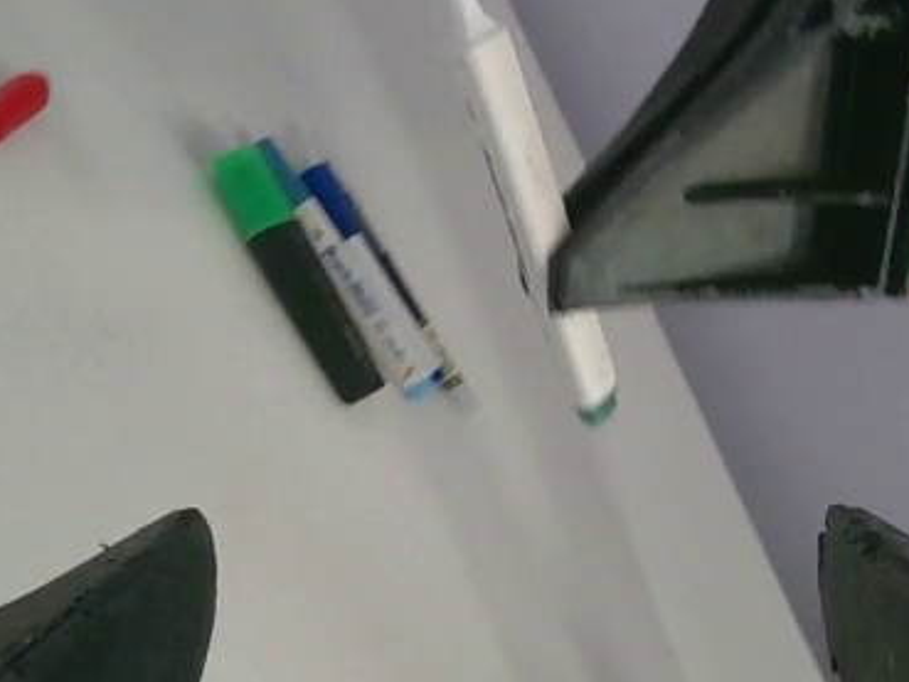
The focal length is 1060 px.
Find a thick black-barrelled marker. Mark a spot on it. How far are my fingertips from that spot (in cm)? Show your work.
Where the fingertips would meet: at (516, 536), depth: about 14.9 cm
Thick black-barrelled marker: at (250, 190), depth: about 39.5 cm
Forward = object depth - fingertip depth = 39.5 - 14.9 = 24.6 cm
Right of the fingertips: about -10.2 cm
Down from the fingertips: about -9.9 cm
Distance = sqrt(forward^2 + right^2 + down^2) = sqrt(24.6^2 + (-10.2)^2 + (-9.9)^2) = 28.4 cm
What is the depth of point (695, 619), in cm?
57.6
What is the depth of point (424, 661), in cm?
38.1
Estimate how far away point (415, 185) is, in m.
0.530
